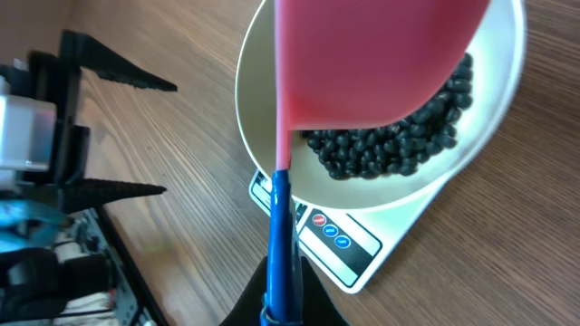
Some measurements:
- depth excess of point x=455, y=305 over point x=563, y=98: 3.1 centimeters.
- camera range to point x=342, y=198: 18.9 centimeters.
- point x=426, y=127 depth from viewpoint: 19.0 centimeters.
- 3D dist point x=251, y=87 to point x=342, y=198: 10.9 centimeters.
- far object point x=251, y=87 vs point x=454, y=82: Point x=251, y=87.
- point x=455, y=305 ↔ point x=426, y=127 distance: 14.0 centimeters.
